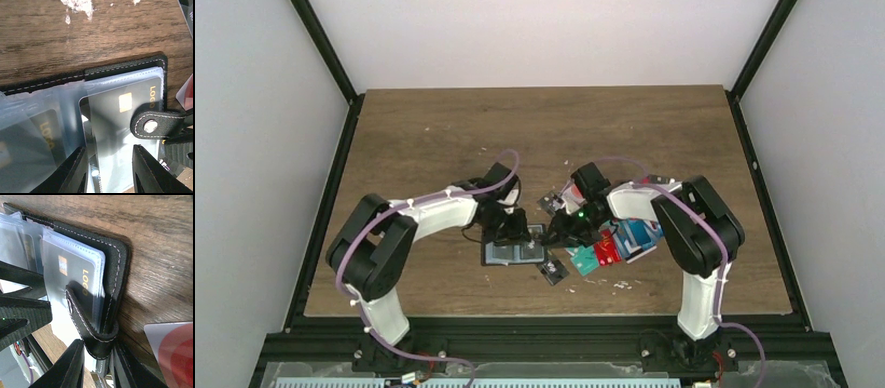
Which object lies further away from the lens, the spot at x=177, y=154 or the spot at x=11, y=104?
the spot at x=177, y=154
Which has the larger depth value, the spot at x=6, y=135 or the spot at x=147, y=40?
the spot at x=147, y=40
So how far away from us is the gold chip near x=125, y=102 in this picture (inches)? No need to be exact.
4 inches
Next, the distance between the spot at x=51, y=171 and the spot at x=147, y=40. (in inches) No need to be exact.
4 inches
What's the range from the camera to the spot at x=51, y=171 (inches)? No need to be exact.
4 inches
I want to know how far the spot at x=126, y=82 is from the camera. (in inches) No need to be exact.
3 inches
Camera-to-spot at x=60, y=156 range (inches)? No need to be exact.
3 inches
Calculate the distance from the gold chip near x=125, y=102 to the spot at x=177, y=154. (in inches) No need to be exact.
2 inches
